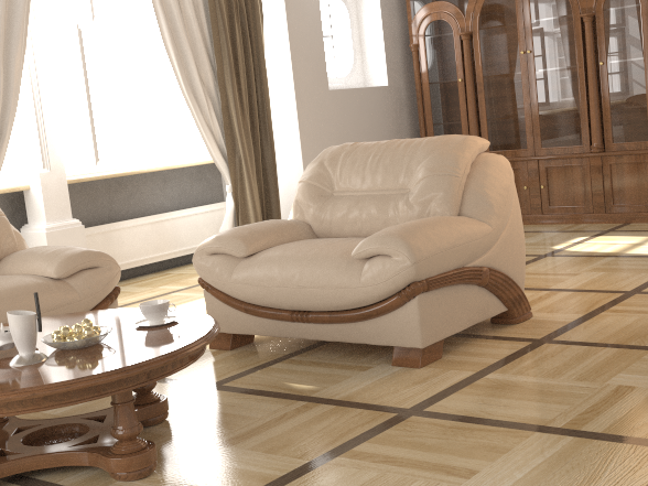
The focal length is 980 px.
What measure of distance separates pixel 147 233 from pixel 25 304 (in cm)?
309

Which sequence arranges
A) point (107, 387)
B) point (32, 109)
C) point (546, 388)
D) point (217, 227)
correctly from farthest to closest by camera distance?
1. point (217, 227)
2. point (32, 109)
3. point (546, 388)
4. point (107, 387)

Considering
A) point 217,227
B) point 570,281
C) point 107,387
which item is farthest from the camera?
point 217,227

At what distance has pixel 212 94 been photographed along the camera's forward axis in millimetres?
7047

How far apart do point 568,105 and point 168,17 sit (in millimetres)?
3124

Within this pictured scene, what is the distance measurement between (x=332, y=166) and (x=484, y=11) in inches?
141

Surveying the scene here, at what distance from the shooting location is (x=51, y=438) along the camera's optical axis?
3.43m

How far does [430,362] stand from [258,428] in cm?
89

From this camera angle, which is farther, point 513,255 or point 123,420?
point 513,255

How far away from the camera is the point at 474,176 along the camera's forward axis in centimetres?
448

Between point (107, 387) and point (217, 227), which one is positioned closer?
point (107, 387)

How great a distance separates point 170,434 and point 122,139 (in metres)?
4.39

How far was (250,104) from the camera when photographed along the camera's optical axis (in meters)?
7.27

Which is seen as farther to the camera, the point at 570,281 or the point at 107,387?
the point at 570,281

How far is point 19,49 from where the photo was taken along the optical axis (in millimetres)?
5833

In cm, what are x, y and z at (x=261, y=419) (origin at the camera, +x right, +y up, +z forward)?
(-22, -63, 353)

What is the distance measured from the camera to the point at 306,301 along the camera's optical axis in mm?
4238

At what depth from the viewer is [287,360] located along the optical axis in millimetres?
4329

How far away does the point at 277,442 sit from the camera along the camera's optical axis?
3254mm

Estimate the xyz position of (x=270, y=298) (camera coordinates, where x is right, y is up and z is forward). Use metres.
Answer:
(-0.24, -0.25, 4.37)

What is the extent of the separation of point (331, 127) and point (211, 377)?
391 centimetres

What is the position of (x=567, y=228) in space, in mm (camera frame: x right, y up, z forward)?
(1867, 110, 7424)

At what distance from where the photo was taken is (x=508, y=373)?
3740mm
